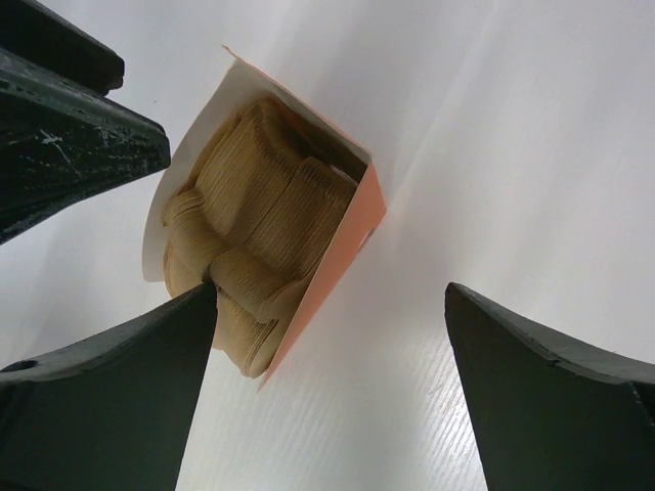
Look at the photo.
Input: depth of the spot at <385, 198>
A rough figure will do.
Output: 240mm
Input: How far away does the spot at <405, 223> sit from the point where this was shot? A rough figure will do.
Output: 237mm
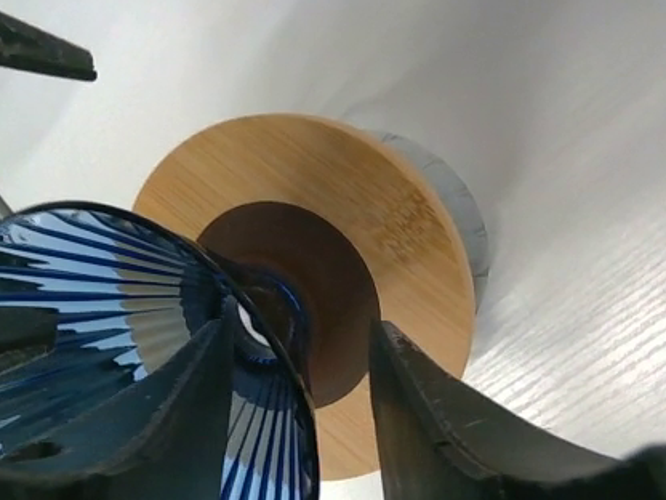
Input: depth of the spot at <82, 34>
A rough figure will do.
Output: 329mm
Input: How far away does the spot at <548, 236> sit from the point where this was shot? A rough figure will do.
Output: 266mm
